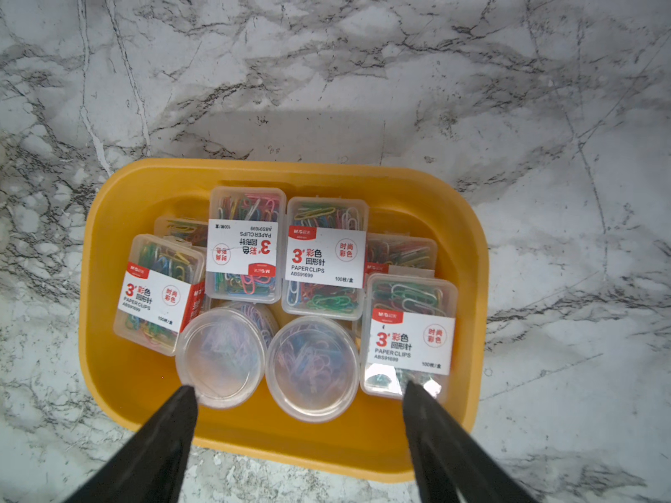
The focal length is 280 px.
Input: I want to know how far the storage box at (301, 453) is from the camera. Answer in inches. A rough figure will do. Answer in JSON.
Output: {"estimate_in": 7}
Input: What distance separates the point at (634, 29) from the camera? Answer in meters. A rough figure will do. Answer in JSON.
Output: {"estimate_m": 0.22}
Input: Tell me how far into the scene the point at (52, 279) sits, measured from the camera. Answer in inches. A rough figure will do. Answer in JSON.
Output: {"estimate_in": 9}
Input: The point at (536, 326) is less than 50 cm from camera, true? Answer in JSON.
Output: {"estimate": true}
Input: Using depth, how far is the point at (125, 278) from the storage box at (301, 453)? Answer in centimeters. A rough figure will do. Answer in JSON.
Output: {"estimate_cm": 15}
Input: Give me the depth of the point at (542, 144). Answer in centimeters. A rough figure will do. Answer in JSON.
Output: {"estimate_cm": 23}
